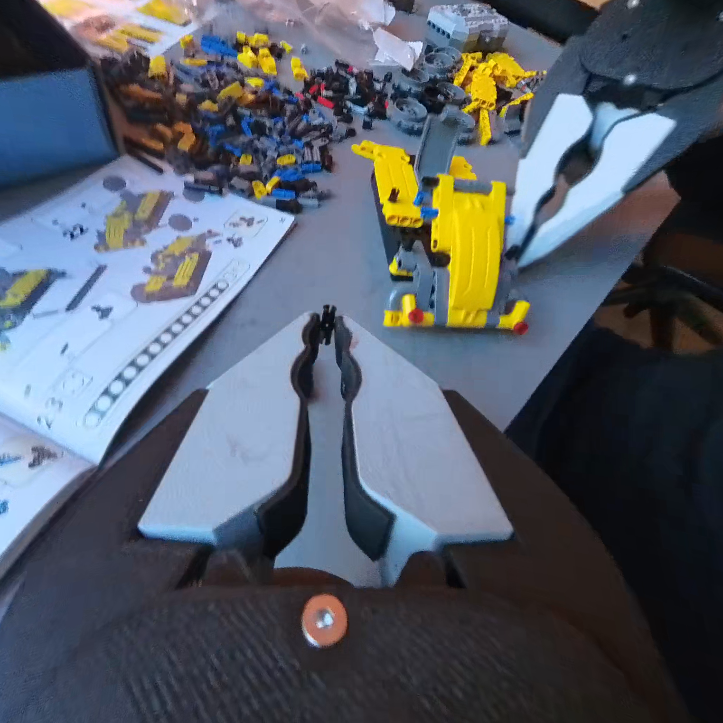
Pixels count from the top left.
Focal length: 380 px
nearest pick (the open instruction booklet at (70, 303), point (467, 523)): Point (467, 523).
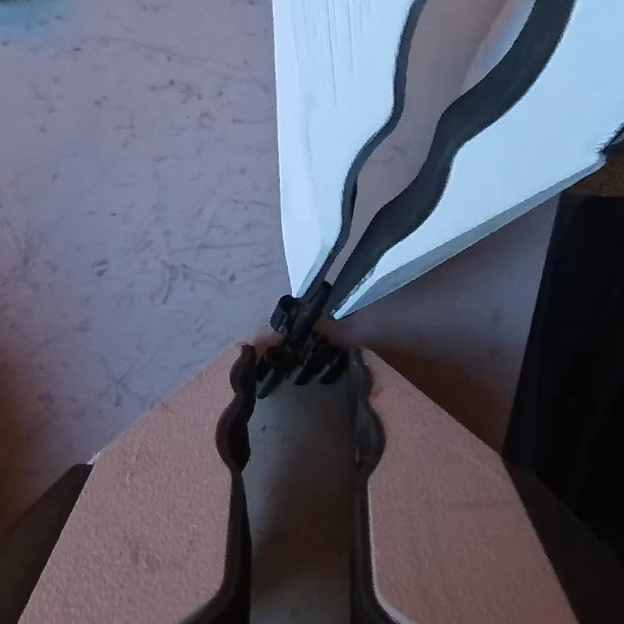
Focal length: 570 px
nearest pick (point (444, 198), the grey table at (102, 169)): Point (444, 198).
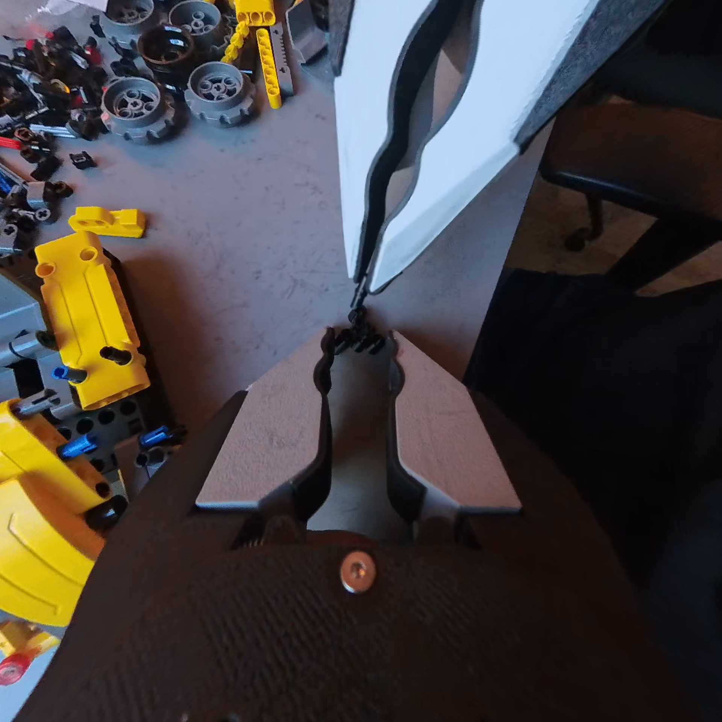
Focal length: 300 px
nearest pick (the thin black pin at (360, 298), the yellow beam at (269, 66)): The thin black pin.
